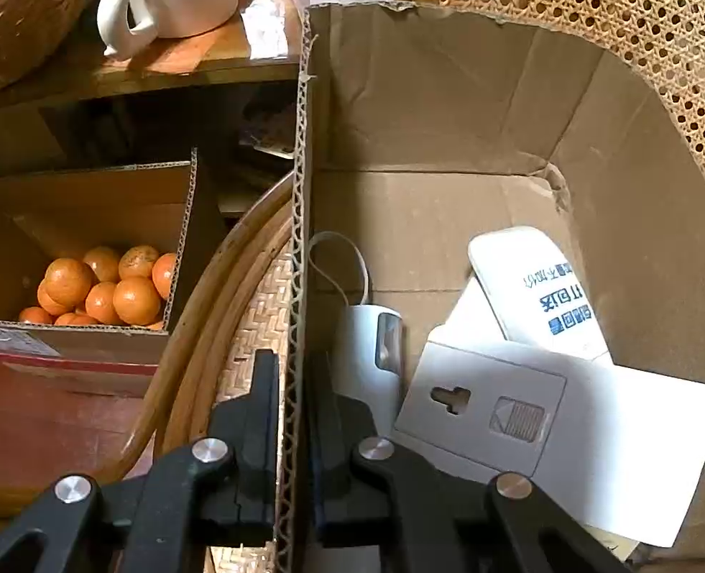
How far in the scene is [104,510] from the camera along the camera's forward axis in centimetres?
6.3

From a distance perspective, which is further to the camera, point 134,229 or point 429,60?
point 134,229

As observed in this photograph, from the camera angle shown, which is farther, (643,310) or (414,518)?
(643,310)

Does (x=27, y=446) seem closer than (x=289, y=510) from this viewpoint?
No

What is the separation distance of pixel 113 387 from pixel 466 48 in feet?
1.894

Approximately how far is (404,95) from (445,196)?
0.208 ft

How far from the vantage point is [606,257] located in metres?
0.204

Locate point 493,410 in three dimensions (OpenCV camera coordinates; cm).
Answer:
(4.7, 4.1, 13.8)

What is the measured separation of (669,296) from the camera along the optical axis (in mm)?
153

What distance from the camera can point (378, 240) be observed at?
0.226m

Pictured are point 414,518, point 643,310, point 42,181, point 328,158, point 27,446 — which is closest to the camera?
point 414,518

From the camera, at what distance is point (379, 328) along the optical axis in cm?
17.3

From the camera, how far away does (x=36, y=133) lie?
1.192 ft

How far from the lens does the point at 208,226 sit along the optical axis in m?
0.454

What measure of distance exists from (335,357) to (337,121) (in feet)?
0.394

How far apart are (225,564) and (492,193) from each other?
23.5cm

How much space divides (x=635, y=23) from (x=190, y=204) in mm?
411

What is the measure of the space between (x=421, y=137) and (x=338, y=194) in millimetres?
55

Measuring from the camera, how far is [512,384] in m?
0.137

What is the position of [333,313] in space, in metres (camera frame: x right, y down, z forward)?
(-0.009, 0.012, 0.201)

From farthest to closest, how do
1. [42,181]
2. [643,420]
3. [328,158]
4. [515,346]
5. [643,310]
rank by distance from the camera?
[42,181] → [328,158] → [643,310] → [515,346] → [643,420]

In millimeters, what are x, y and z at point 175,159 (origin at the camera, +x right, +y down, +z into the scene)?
(-213, -153, 492)

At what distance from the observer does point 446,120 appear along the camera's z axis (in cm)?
21.8
